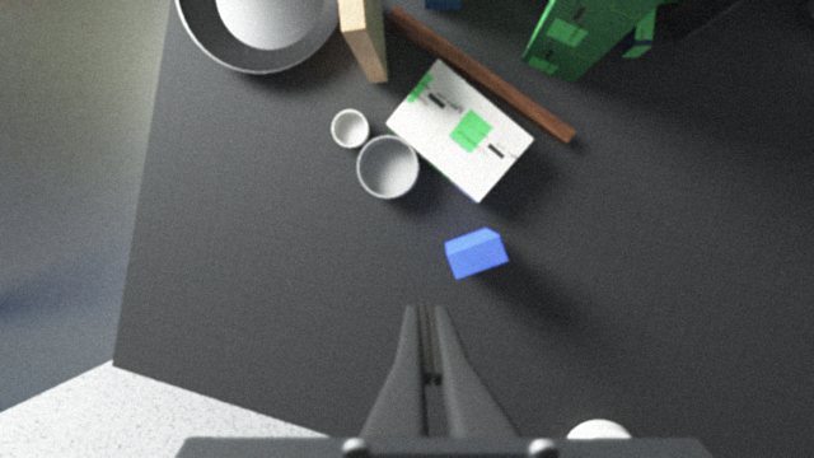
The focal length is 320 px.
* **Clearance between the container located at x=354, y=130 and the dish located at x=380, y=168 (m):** 0.009
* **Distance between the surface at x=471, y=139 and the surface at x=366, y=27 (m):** 0.150
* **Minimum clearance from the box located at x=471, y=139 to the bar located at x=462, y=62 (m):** 0.013
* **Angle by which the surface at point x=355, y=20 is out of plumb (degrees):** 90
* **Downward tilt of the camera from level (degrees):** 83
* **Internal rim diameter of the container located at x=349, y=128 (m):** 0.041
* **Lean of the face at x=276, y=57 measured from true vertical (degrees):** 59
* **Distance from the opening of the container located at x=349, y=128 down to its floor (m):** 0.014
